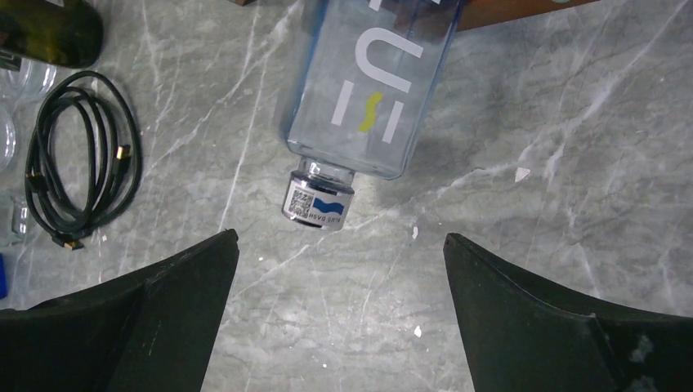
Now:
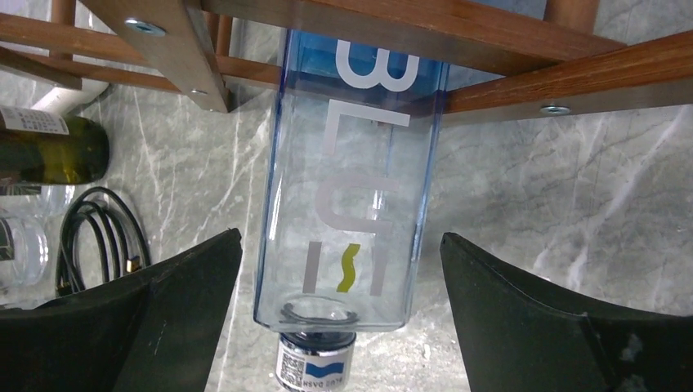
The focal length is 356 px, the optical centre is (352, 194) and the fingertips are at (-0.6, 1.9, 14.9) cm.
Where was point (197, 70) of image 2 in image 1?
out of view
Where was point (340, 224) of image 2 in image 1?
[369, 73]
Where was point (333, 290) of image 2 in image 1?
[355, 128]
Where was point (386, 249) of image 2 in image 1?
[402, 104]
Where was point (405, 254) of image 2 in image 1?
[416, 112]
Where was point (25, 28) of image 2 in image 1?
out of view
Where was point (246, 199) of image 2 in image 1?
[255, 92]
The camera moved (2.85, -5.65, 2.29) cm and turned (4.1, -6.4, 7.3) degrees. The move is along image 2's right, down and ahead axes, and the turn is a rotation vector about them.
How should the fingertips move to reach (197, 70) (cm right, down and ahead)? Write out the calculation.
Match in image 1: out of view, so can't triangulate
Depth by eye ≈ 14.4 cm
Right of the camera ≈ -6.4 cm
Down from the camera ≈ -5.1 cm
From the fingertips = (right, down, depth) − fingertips = (-6.4, -5.1, 14.4) − (-0.6, 1.9, 14.9) = (-5.8, -7.0, -0.5) cm
Would closing now pinch that exact spot? no
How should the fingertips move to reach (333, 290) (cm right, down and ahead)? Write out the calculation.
Match in image 1: (355, 128)
Lens distortion: small
Corrected for the turn = (355, 128) rotated by (-4.1, 6.4, -7.3) degrees = (388, 151)
Parallax in y = 151 − 290 = -139 px
Pixels from centre = 151 − 194 = -43 px
Depth = (focal length × move down − pixels from centre × move ahead) ÷ parallax = (356 × (-5.65) − (-43) × 2.29) ÷ (-139) = (-2011.4 − (-98.47)) ÷ (-139) = -1912.93 ÷ (-139) = 13.8 cm
Right of the camera = (x − centre x) × depth ÷ focal length = (333 − 352) × 13.8 ÷ 356 = -0.7 cm
Down from the camera = (y − centre y) × depth ÷ focal length = (290 − 194) × 13.8 ÷ 356 = 3.7 cm
From the fingertips = (right, down, depth) − fingertips = (-0.7, 3.7, 13.8) − (-0.6, 1.9, 14.9) = (-0.1, 1.8, -1.1) cm
Would closing now pinch that exact spot? yes
